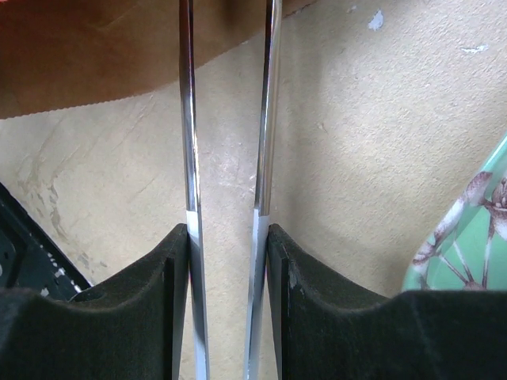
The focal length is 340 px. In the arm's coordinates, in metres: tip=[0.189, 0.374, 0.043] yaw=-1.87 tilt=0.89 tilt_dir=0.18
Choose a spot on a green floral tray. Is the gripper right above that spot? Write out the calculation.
Green floral tray: at (490, 248)
Going straight down, the gripper lands at: (258, 218)
Error right in the image ≈ 0.097 m
Error up in the image ≈ -0.003 m
Image right, in the arm's axes = (cos(yaw), sin(yaw)) = (cos(-1.87), sin(-1.87)) = (-0.295, -0.956)
Image up, in the arm's axes = (-sin(yaw), cos(yaw)) = (0.956, -0.295)
Move = error right × image right + error up × image up = 0.097 × (-0.295, -0.956) + (-0.003) × (0.956, -0.295) = (-0.031, -0.092) m
Target = tip + move = (0.189, 0.374) + (-0.031, -0.092) = (0.158, 0.282) m
Distance to move = √((-0.031)² + (-0.092)²) = 0.097 m
Lined up (within 0.02 m)? 0.097 ≥ 0.02, so no
